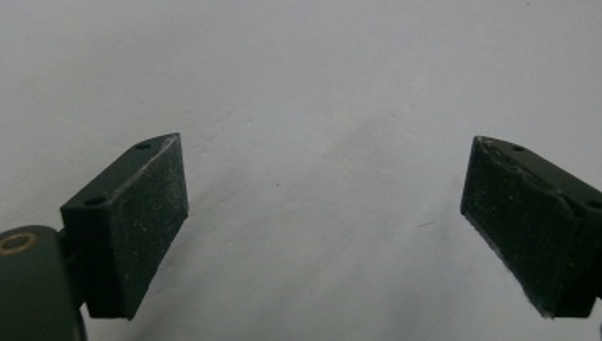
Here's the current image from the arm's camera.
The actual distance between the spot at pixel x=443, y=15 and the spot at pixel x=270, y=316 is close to 147 mm.
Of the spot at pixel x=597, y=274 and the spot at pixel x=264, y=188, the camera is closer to the spot at pixel x=597, y=274.
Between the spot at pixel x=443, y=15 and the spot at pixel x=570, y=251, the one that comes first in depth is the spot at pixel x=570, y=251.
